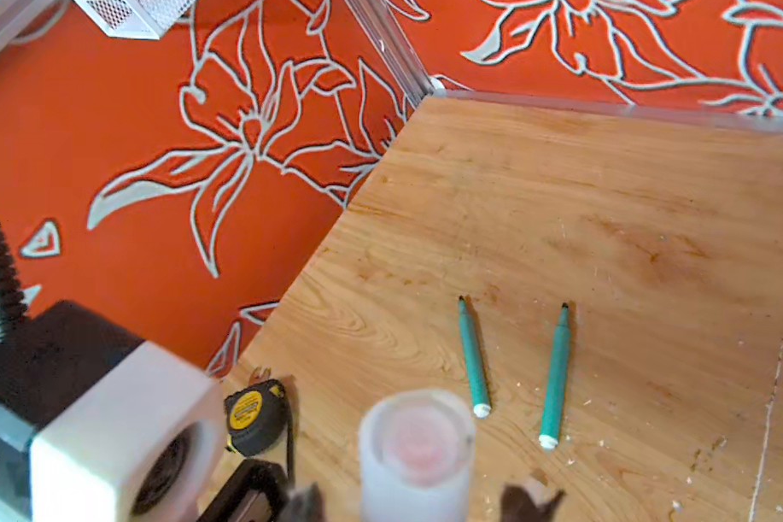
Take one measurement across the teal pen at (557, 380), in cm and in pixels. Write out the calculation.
True size ≈ 11.9 cm
Opposite edges: (547, 449), (568, 306)
Apparent size = sqrt((568 - 547)^2 + (449 - 306)^2) = 145 px
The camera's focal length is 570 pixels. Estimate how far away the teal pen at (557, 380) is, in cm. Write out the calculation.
Depth = focal length * true size / apparent size = 570 * 11.9 / 145 = 46.8 cm
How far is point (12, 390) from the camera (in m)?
0.113
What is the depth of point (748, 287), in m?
0.470
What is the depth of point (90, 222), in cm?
63.6
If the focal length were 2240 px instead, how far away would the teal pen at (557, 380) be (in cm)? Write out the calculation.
Depth = focal length * true size / apparent size = 2240 * 11.9 / 145 = 183.8 cm
